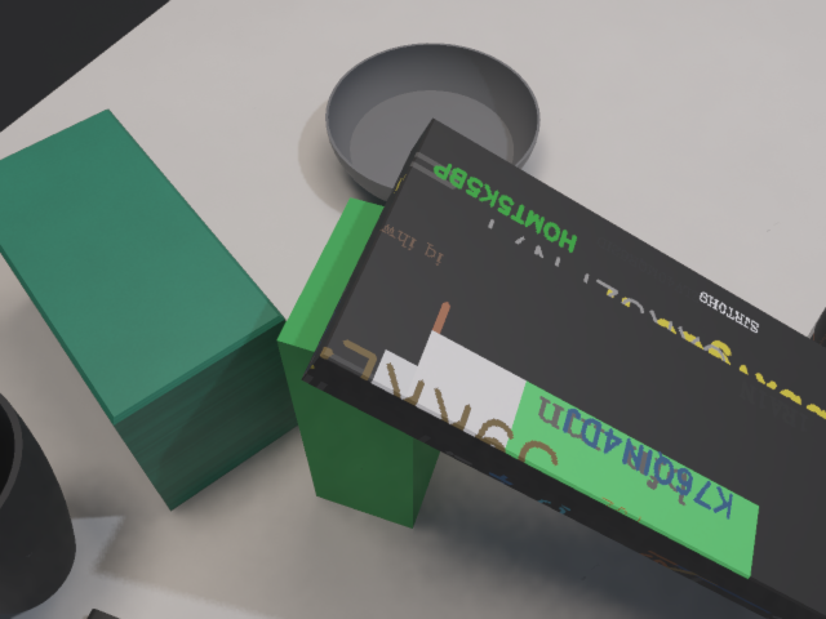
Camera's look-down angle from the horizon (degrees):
56°
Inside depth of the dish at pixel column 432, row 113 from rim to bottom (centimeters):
2cm
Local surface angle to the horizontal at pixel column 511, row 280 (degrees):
23°
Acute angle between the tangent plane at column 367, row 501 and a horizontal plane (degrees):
90°
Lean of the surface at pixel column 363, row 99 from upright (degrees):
31°
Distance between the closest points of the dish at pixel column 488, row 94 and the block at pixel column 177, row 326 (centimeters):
6cm
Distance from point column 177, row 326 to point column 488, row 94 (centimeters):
18cm
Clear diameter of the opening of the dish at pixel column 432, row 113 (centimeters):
8cm
